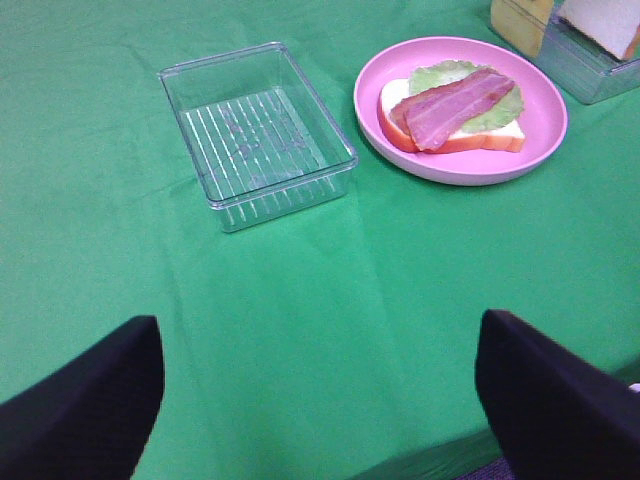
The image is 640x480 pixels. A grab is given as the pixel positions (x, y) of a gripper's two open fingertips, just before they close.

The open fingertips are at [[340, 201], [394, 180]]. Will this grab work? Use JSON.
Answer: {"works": false, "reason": "slips"}

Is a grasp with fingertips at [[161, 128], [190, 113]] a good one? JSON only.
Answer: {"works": false, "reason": "off_balance"}

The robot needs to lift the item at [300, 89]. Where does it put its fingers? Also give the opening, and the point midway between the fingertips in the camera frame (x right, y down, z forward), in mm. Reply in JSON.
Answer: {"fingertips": [[288, 127], [342, 115]], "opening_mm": 57, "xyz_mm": [-2, -97, 491]}

